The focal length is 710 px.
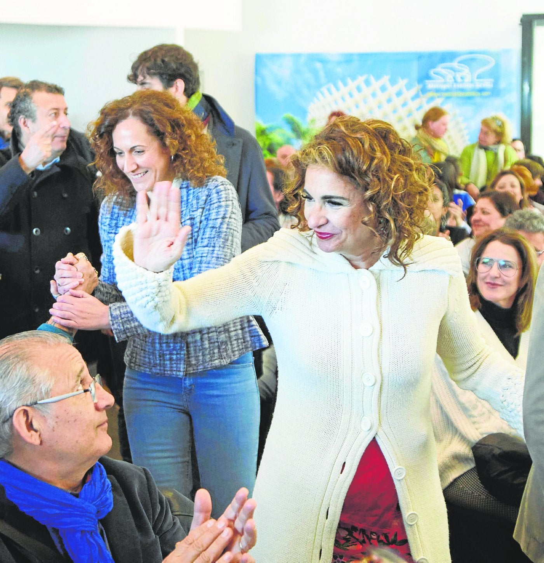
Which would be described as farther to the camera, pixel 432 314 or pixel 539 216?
pixel 539 216

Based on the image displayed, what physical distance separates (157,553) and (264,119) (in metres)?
4.70

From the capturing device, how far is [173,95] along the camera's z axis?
240 centimetres

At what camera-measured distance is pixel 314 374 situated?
150cm

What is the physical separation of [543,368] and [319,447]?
0.55 metres

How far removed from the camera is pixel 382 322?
59.5 inches

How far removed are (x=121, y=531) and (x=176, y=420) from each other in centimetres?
59

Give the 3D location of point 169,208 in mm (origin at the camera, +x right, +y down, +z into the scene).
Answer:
(-210, -148, 1458)

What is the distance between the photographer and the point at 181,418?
2006mm

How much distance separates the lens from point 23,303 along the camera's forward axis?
260cm

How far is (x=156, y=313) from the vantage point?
1391 mm

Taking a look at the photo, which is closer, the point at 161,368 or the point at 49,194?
the point at 161,368

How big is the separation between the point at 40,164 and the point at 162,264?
4.36ft

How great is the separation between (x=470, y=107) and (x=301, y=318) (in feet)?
15.3

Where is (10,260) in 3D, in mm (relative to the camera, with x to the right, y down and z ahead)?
(-936, -77, 2557)

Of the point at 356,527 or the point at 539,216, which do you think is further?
the point at 539,216

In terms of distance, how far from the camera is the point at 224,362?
6.41 ft

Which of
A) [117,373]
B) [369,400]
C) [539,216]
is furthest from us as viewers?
[539,216]

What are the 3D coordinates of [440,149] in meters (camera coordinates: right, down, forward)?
(1.36, -1.07, 5.77)

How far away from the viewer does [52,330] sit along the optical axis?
1801 mm

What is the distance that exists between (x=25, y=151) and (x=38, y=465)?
54.1 inches

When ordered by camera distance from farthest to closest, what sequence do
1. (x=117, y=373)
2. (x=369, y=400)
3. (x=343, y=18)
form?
1. (x=343, y=18)
2. (x=117, y=373)
3. (x=369, y=400)

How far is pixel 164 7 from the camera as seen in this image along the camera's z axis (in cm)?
370
